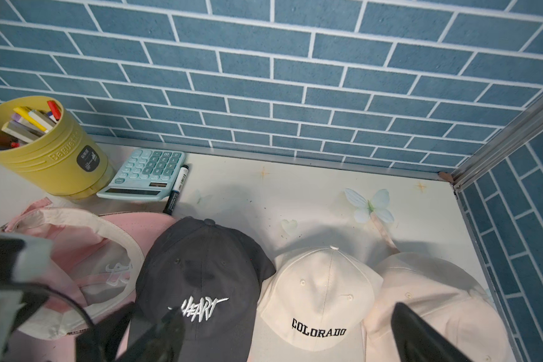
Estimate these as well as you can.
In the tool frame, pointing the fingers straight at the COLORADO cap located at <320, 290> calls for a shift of 5 centimetres right and 16 centimetres down.
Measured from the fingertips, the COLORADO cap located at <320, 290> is 23 centimetres away.
